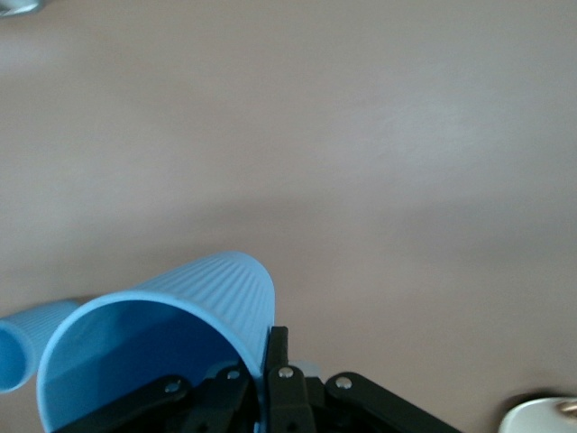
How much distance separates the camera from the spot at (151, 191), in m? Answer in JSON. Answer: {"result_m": 0.454}
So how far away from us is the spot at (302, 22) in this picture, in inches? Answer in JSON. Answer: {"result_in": 16.2}
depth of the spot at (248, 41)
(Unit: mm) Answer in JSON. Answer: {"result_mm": 419}
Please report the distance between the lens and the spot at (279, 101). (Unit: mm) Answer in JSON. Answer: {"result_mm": 426}
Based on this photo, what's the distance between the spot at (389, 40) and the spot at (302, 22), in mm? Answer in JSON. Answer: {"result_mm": 105}
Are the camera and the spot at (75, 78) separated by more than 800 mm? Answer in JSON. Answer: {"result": false}
